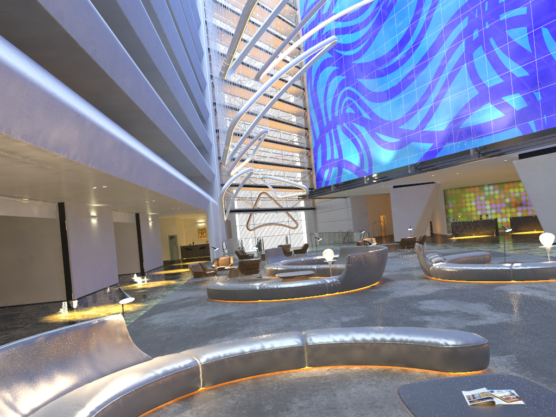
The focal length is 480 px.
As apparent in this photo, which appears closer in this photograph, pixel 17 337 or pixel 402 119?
pixel 17 337

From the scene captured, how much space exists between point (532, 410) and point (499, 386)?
51 centimetres

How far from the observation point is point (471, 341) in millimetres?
5401

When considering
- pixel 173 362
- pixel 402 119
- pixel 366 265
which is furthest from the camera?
pixel 402 119

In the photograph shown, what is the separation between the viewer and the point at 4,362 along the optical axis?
14.4 ft

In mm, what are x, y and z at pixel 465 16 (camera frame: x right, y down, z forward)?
(9575, -10664, 24563)

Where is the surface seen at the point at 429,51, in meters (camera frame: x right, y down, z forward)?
(8.63, -9.84, 27.36)

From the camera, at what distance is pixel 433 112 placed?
27.5 m

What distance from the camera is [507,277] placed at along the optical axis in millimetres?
11604

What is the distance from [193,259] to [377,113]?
17691mm

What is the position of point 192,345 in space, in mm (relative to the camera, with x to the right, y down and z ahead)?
(-1450, 2036, 8157)

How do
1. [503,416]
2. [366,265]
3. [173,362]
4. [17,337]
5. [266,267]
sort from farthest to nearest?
[266,267] → [366,265] → [17,337] → [173,362] → [503,416]

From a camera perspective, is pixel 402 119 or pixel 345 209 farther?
pixel 345 209

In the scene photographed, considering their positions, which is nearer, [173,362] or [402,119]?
[173,362]

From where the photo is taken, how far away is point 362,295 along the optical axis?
467 inches

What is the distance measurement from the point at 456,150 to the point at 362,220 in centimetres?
2224

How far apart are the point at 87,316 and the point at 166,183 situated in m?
6.39

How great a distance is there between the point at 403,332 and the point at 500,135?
66.4ft

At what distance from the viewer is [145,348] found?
8204mm

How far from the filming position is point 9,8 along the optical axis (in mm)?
9652

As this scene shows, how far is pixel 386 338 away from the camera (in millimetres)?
5883

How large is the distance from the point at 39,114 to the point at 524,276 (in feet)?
35.2

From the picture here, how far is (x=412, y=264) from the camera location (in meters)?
18.0
